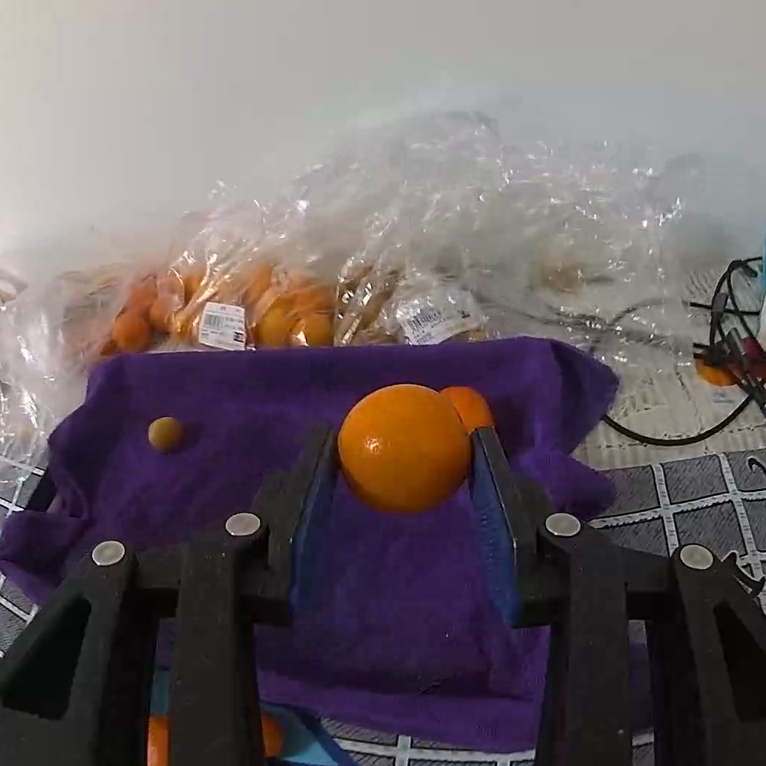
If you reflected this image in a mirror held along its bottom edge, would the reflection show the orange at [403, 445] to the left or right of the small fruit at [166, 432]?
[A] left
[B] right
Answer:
B
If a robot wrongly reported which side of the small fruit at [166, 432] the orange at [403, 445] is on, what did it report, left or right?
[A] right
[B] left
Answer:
B
